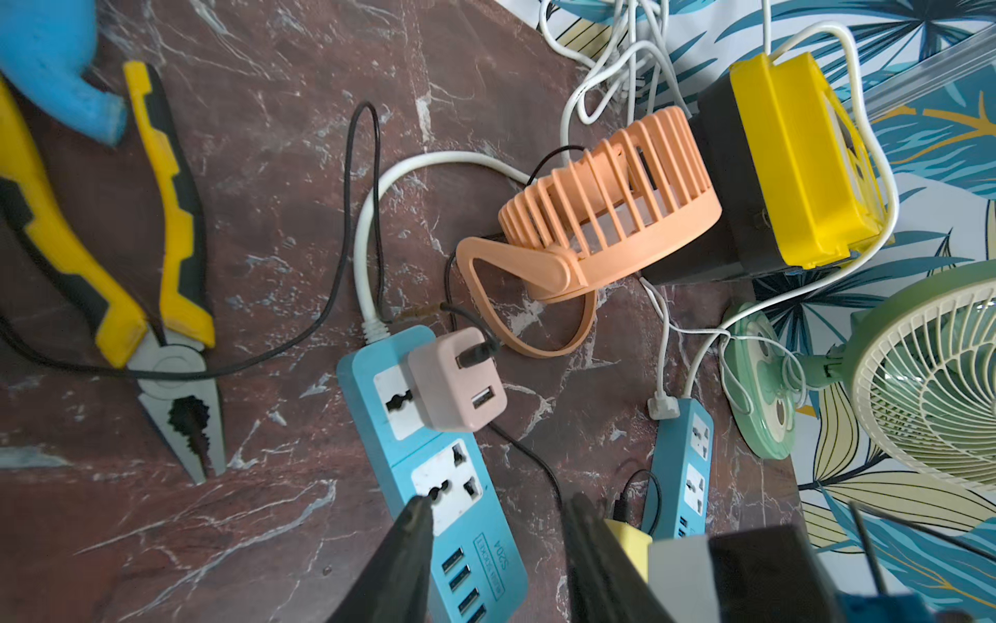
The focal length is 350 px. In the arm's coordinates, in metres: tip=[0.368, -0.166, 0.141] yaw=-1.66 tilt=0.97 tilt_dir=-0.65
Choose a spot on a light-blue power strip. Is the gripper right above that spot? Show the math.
Light-blue power strip: at (682, 450)
Spot straight below the gripper: (355, 470)
Gap right in the image ≈ 0.294 m
Gap up in the image ≈ -0.001 m
Image right, in the arm's axes = (cos(yaw), sin(yaw)) = (cos(-1.66), sin(-1.66)) = (-0.089, -0.996)
Image up, in the arm's axes = (-sin(yaw), cos(yaw)) = (0.996, -0.089)
Move = gap right * image right + gap up * image up = 0.294 * (-0.089, -0.996) + (-0.001) * (0.996, -0.089) = (-0.027, -0.293) m
Goal = tip + move = (0.368, -0.166) + (-0.027, -0.293) = (0.341, -0.459) m
Length of the move = sqrt((-0.027)^2 + (-0.293)^2) = 0.294 m
Lined up (within 0.02 m)? 0.294 >= 0.02, so no
